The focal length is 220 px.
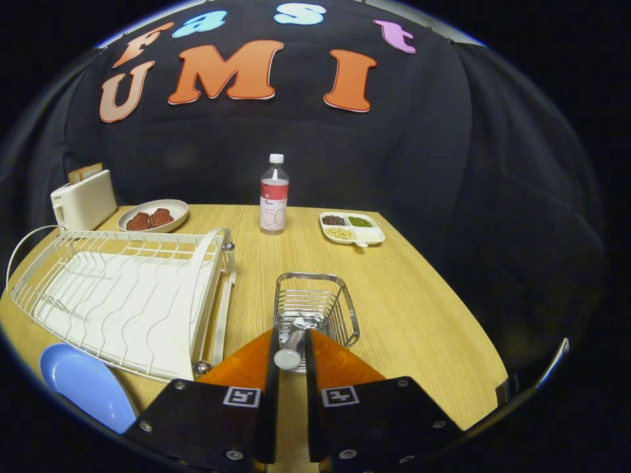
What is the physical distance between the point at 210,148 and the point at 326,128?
36.7 cm

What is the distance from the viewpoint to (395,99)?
55.7cm

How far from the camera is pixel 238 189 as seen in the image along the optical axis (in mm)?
649

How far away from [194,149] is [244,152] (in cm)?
16.6

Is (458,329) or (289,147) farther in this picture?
(289,147)

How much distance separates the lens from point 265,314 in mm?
261

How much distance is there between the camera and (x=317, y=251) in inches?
17.11

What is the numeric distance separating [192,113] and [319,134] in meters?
0.412

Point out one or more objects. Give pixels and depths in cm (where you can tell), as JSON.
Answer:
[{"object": "blue plate", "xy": [87, 387]}, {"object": "empty white dish rack", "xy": [126, 295], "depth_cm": 21.7}, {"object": "wire basket", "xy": [317, 309]}, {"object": "spoon", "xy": [290, 351]}, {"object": "counter", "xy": [422, 315], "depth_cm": 29.1}]

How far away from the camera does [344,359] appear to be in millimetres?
98

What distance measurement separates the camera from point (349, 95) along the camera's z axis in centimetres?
53.8

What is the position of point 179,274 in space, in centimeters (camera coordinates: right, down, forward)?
(-21.8, 6.9, 29.1)

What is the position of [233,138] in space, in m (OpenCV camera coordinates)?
(-0.238, -0.346, 0.560)

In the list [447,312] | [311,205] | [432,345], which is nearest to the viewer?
[432,345]

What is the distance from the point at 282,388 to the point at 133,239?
0.338 metres

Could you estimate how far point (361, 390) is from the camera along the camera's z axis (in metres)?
0.062

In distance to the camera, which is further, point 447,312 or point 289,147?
point 289,147

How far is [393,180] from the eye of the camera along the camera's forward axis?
28.28 inches
